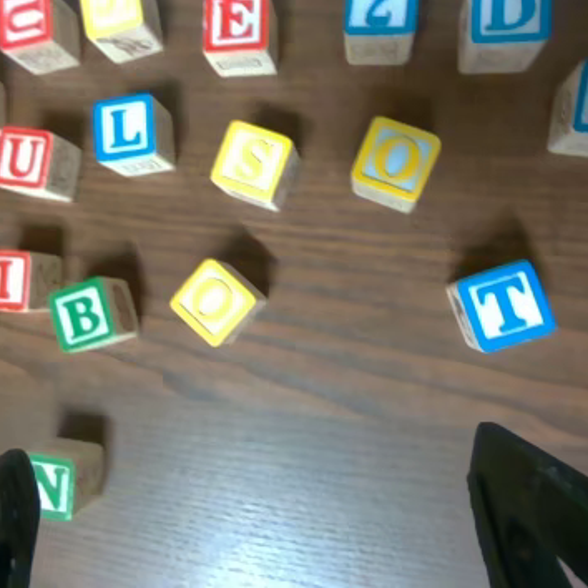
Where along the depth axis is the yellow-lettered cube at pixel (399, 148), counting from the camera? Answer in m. about 0.227 m
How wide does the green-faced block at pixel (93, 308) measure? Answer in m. about 0.039 m
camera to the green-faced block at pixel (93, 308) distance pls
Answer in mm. about 257 mm
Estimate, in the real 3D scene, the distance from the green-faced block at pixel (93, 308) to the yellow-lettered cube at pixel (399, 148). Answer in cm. about 15.6 cm
